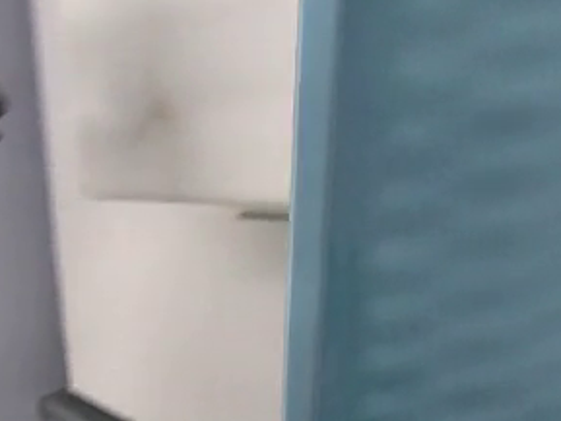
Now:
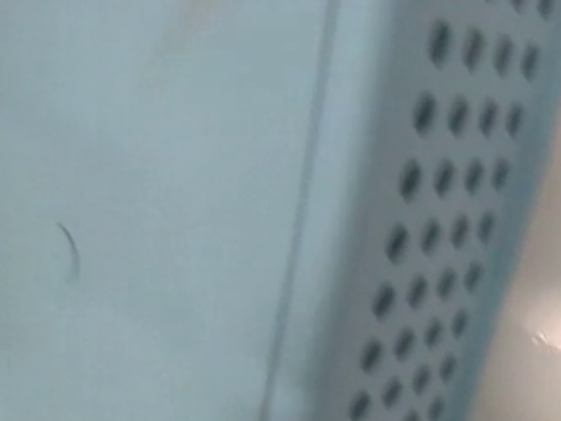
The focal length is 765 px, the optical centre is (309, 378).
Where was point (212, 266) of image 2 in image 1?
hidden
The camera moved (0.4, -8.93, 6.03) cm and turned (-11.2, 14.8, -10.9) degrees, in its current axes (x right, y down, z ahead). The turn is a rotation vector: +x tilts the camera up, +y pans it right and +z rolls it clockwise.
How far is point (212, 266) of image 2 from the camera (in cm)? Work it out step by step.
In image 1: hidden, so can't triangulate
Estimated depth ~ 18.5 cm
